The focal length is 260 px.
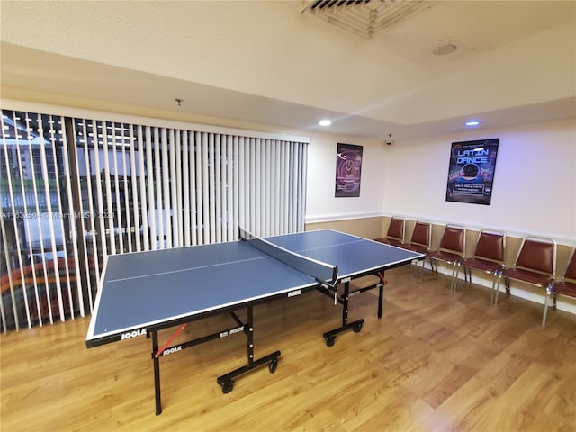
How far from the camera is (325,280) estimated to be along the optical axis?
2.12 m

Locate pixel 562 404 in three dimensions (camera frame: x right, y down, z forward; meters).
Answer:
(2.04, 1.41, 1.95)

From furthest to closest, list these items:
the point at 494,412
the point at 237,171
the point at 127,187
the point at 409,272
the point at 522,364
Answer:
the point at 409,272 → the point at 237,171 → the point at 127,187 → the point at 522,364 → the point at 494,412

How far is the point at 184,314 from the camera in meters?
1.59

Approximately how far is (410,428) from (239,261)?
1.82m

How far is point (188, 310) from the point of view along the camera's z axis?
1640 millimetres

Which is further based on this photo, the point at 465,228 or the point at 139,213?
the point at 465,228

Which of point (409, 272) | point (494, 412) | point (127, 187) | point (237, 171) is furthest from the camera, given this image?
point (409, 272)

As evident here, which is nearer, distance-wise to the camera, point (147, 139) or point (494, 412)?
point (494, 412)

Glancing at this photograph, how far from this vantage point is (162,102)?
114 inches

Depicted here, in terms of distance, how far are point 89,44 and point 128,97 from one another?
972 millimetres

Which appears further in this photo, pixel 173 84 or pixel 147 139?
pixel 147 139

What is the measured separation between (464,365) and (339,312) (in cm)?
129

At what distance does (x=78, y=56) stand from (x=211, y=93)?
40.0 inches

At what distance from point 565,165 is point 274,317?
4155 mm

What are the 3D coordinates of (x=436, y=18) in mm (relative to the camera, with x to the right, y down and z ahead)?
(1210, -1615, 2143)

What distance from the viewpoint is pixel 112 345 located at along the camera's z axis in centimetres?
253

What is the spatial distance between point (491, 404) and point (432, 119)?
10.5 ft

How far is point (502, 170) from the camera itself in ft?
12.7

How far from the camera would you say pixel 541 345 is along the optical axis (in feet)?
8.73

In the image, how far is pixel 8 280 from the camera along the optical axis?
2648 mm

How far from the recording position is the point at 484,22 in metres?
2.19

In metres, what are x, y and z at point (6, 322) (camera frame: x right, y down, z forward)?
(-2.92, 1.11, 2.72)
